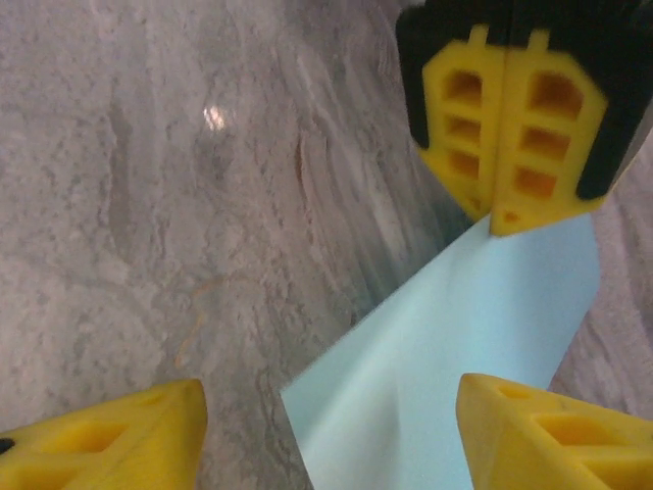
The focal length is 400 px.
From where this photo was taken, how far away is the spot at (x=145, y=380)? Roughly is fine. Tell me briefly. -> The distance from the camera to the spot at (x=145, y=380) is 0.10 meters.
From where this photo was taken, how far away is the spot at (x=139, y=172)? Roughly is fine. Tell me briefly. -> The distance from the camera to the spot at (x=139, y=172) is 0.11 meters.
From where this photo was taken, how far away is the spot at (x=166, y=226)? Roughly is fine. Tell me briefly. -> The distance from the camera to the spot at (x=166, y=226) is 0.11 meters.
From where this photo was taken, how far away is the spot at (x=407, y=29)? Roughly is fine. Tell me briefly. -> The distance from the camera to the spot at (x=407, y=29) is 0.09 meters.
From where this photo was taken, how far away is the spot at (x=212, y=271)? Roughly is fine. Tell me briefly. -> The distance from the camera to the spot at (x=212, y=271) is 0.11 meters.
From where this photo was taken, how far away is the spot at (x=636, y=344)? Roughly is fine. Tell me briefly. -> The distance from the camera to the spot at (x=636, y=344) is 0.23 meters.
